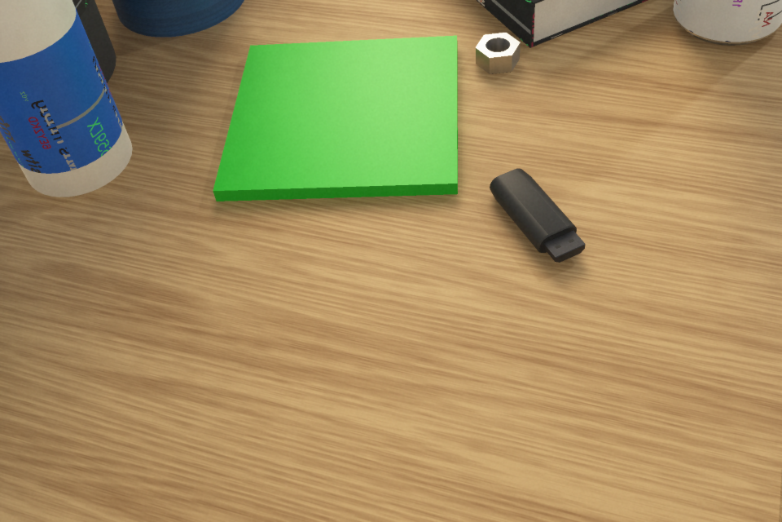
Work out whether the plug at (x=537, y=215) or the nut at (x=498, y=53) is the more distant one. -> The nut
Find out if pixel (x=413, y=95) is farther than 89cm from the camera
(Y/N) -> N
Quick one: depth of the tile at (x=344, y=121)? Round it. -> 41cm
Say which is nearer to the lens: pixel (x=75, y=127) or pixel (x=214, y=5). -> Pixel (x=75, y=127)
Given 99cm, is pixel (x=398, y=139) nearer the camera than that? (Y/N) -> Y
